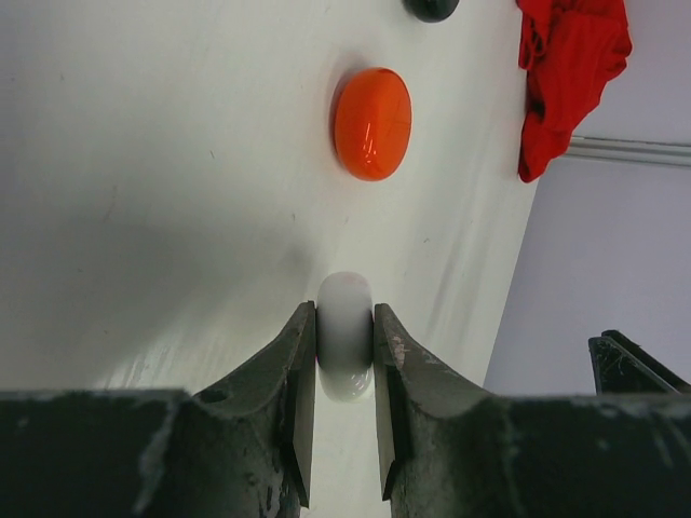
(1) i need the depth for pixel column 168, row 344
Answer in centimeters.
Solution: 13.0
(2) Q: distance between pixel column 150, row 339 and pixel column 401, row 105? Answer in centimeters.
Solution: 13.8
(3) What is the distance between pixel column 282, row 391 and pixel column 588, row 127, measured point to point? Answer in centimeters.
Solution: 88.3
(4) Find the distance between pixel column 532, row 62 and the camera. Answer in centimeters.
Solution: 47.1
